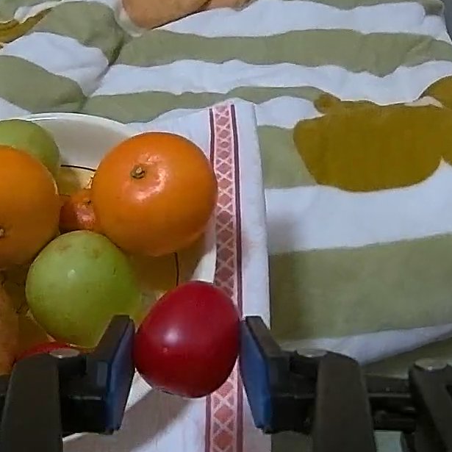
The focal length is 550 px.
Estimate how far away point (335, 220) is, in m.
0.450
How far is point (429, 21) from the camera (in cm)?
71.7
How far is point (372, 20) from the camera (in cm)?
72.5
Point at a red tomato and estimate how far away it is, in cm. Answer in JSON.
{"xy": [188, 339], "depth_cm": 13.5}
